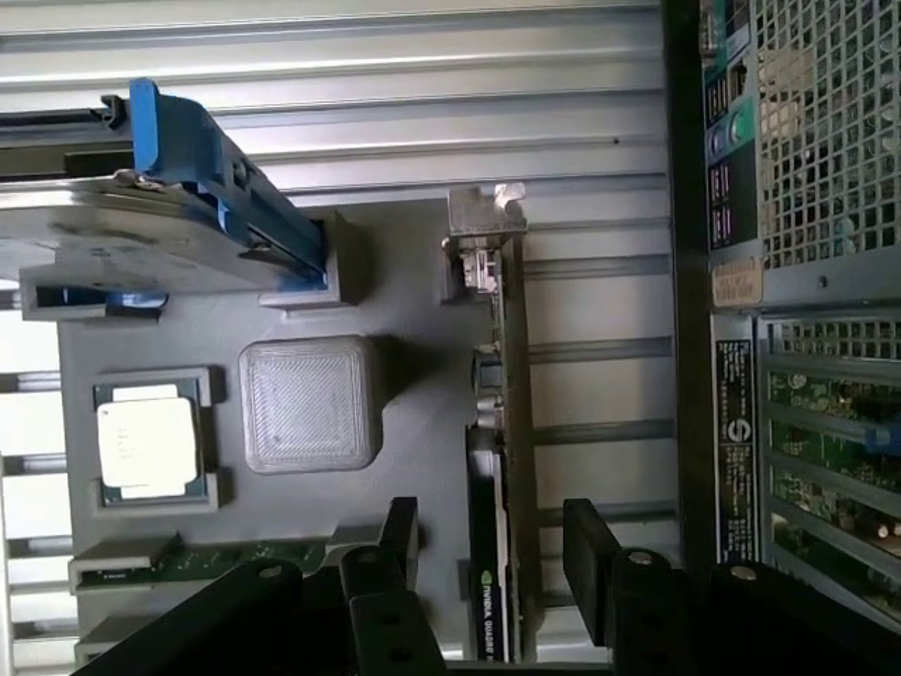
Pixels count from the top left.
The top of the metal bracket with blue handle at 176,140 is 16.7 centimetres above the tabletop.
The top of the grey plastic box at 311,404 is 14.7 centimetres above the tabletop.
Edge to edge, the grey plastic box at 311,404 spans 2.9 centimetres.
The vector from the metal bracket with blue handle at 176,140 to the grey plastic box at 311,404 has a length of 5.6 centimetres.
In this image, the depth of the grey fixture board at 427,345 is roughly 25.5 centimetres.
